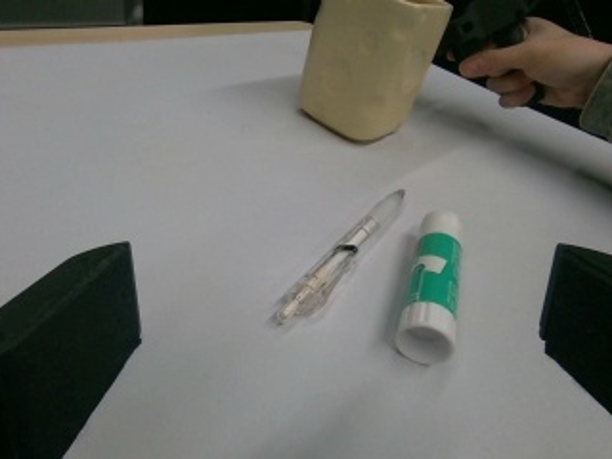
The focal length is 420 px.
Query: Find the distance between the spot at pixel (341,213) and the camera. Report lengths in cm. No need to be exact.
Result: 27 centimeters or so.
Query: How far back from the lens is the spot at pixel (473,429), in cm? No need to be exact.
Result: It's 17 centimeters away.
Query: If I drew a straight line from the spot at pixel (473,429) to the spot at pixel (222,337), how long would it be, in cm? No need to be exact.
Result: Roughly 11 centimeters.
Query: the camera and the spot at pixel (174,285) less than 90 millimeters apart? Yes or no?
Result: No
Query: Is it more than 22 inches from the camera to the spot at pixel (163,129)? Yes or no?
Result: No
